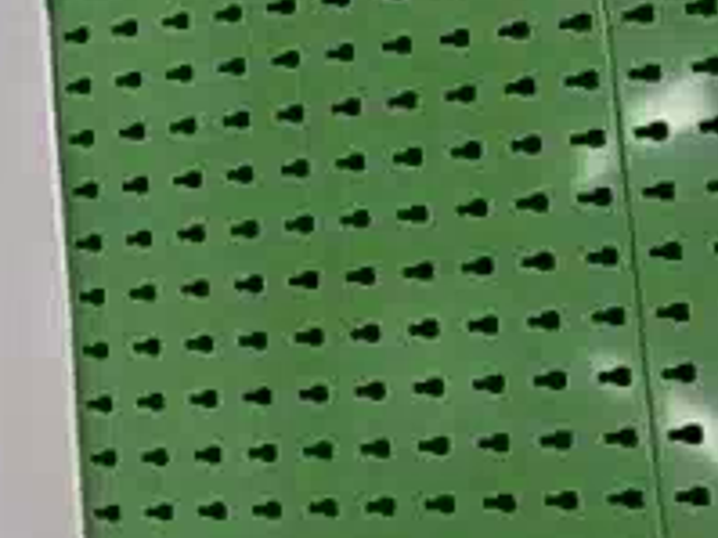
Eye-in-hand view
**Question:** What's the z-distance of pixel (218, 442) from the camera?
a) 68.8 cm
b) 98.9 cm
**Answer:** a)

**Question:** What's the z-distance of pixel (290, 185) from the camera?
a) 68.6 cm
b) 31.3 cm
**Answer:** a)

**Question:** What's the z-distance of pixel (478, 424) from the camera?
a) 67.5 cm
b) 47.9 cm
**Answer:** a)

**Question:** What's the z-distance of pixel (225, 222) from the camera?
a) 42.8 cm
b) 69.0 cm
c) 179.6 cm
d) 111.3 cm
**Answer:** b)

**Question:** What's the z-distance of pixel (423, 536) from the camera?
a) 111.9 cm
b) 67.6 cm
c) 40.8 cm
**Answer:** b)

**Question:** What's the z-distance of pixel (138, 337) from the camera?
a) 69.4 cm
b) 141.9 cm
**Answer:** a)

